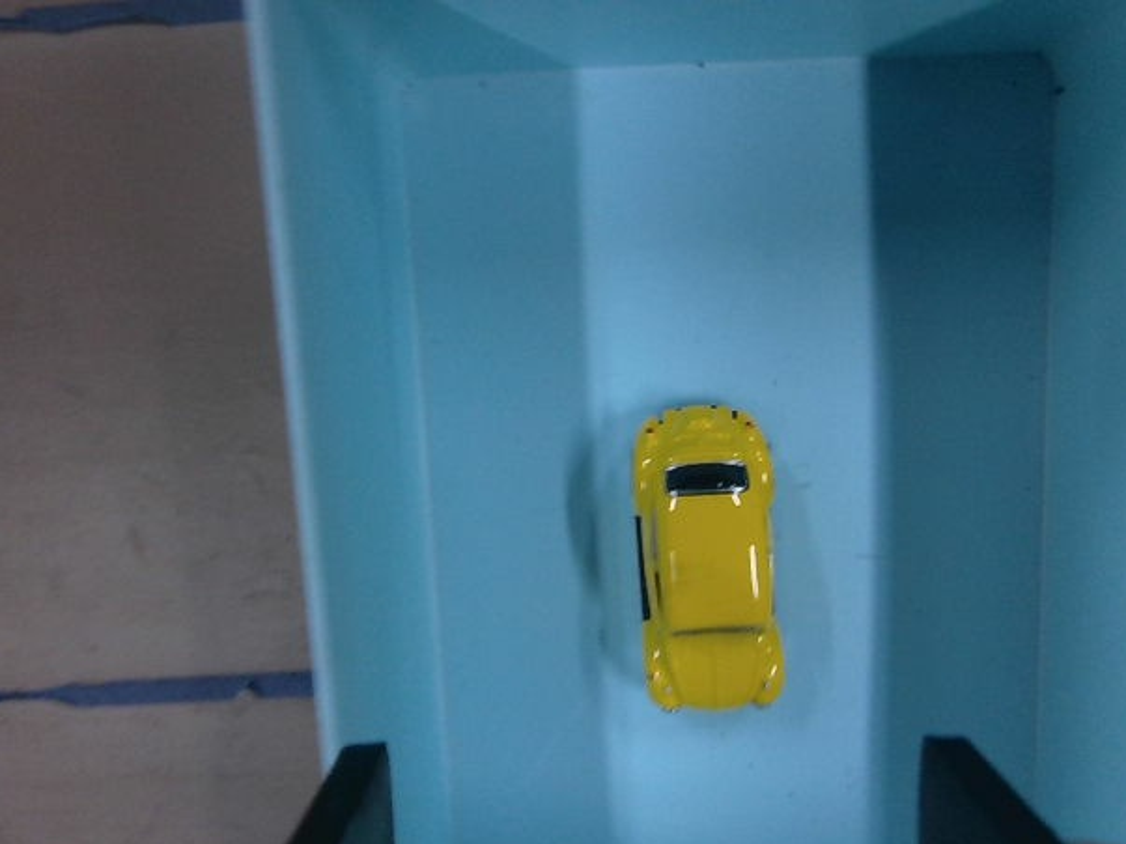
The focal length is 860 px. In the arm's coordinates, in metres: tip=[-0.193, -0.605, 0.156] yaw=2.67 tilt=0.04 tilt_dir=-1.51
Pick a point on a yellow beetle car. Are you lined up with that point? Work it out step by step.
Yellow beetle car: at (701, 462)
Where the gripper would land: (630, 585)
Error right in the image ≈ 0.022 m
Error up in the image ≈ 0.047 m
Image right, in the arm's axes = (cos(yaw), sin(yaw)) = (cos(2.67), sin(2.67)) = (-0.891, 0.454)
Image up, in the arm's axes = (-sin(yaw), cos(yaw)) = (-0.454, -0.891)
Move = error right × image right + error up × image up = 0.022 × (-0.891, 0.454) + 0.047 × (-0.454, -0.891) = (-0.041, -0.032) m
New position = tip + move = (-0.193, -0.605) + (-0.041, -0.032) = (-0.234, -0.637) m
Length of the move = √((-0.041)² + (-0.032)²) = 0.052 m
Lined up (within 0.02 m)? 0.052 ≥ 0.02, so no
